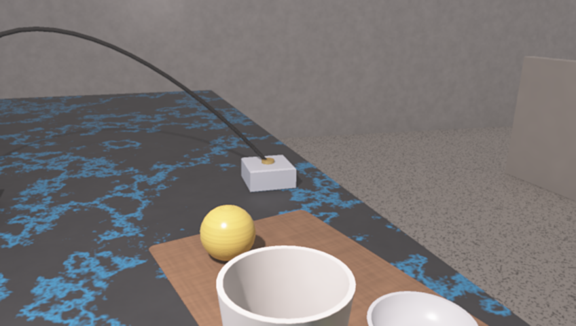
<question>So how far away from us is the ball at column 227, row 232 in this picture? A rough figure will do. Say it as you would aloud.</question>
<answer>Forty-four centimetres</answer>
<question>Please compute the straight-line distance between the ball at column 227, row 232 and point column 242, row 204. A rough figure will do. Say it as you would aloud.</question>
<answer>Seventeen centimetres</answer>
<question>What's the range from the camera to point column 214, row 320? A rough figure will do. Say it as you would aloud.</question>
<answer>Thirty-eight centimetres</answer>
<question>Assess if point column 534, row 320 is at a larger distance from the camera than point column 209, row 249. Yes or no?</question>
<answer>Yes</answer>
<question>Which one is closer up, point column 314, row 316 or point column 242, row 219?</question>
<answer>Point column 314, row 316</answer>
